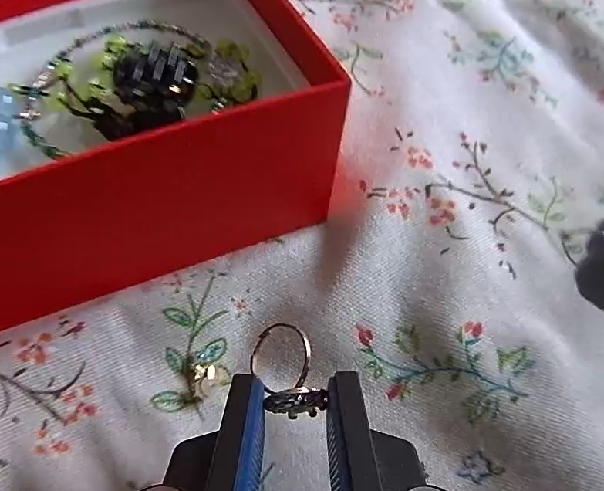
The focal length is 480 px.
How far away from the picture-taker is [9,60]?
0.164 meters

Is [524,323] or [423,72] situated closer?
[524,323]

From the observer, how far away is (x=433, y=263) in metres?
0.180

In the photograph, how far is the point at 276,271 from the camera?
0.174 meters

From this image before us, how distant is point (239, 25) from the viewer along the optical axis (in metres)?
0.171

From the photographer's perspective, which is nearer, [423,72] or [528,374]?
[528,374]

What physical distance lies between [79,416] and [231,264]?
0.214 ft

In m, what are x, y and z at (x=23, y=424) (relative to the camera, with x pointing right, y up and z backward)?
(-0.077, -0.050, -0.136)

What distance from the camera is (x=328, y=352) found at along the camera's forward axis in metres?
0.165

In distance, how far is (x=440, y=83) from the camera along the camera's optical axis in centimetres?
21.8

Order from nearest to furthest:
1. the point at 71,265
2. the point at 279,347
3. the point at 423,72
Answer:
the point at 71,265
the point at 279,347
the point at 423,72

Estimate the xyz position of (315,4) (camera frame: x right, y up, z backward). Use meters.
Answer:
(0.006, 0.111, -0.241)

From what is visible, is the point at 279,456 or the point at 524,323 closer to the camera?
the point at 279,456

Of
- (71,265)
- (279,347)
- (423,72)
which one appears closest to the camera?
(71,265)

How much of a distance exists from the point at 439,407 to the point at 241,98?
0.356ft

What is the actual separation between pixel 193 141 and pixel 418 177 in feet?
0.303

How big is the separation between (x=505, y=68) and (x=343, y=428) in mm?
188

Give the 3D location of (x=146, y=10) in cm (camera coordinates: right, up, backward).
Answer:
(-5.3, 8.0, -17.4)

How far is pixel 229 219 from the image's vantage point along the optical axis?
159 mm

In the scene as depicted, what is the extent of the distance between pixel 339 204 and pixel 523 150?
0.259 feet

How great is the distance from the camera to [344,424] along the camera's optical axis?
9.8cm

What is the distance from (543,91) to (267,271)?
14.6 centimetres

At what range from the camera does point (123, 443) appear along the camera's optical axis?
0.138 meters
